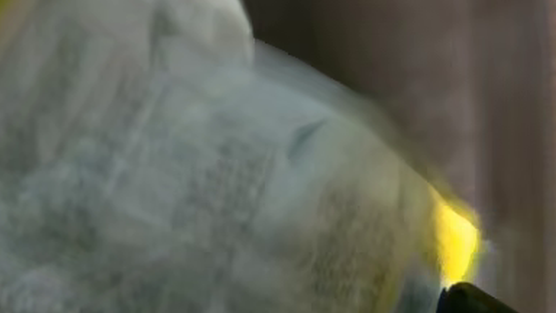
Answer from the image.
**pixel (543, 234) further from lens than pixel (183, 270)
Return JSON.**
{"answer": true}

**camera distance: pixel (536, 42) less than pixel (283, 7)? Return JSON.**
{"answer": false}

**What is the depth value of pixel (25, 180)? Measure in cm. Return JSON.**
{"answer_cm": 7.9}

**Answer this for the image: pixel (495, 213) closer to the camera than pixel (301, 2)? Return JSON.**
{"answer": false}

